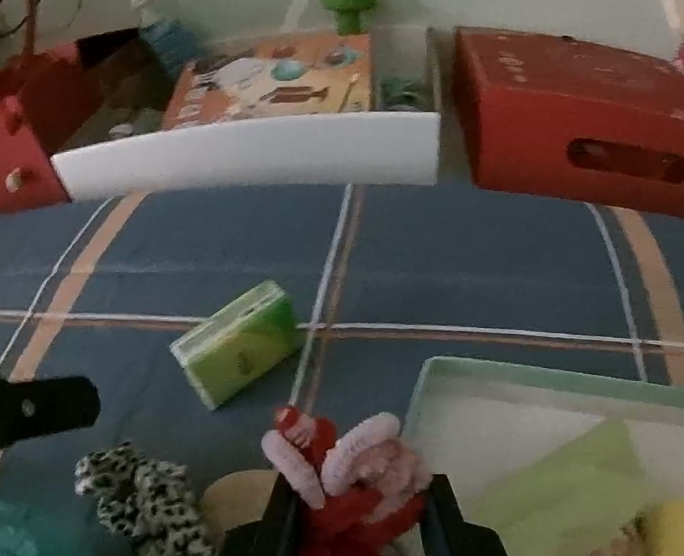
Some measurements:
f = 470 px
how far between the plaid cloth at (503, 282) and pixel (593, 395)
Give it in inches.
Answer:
Somewhere around 4.1 in.
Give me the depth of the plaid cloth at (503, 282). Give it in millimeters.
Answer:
Somewhere near 298 mm.
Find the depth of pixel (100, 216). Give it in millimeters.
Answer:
The camera is 407 mm from pixel (100, 216).
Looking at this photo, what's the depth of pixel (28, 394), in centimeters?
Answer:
It's 12.2 cm away.
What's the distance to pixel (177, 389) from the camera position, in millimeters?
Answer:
Pixel (177, 389) sits about 262 mm away.
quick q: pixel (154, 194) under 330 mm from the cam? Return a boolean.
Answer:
false
